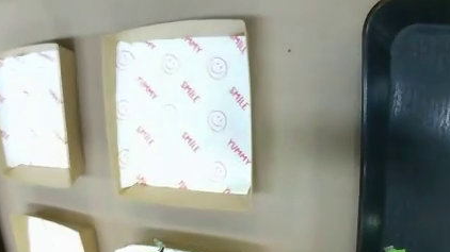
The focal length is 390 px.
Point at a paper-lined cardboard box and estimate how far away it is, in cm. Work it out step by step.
Pixel: (176, 76)
Edges: (174, 22), (182, 204)
Size in pixels = √((182 − 174)² + (204 − 22)²) = 182 px
Actual size ≈ 16.3 cm
Depth = focal length × actual size ÷ size in pixels = 390 × 16.3 ÷ 182 = 34.9 cm
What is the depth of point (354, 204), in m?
0.301
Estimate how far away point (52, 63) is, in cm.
35.2
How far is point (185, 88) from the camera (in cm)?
32.1
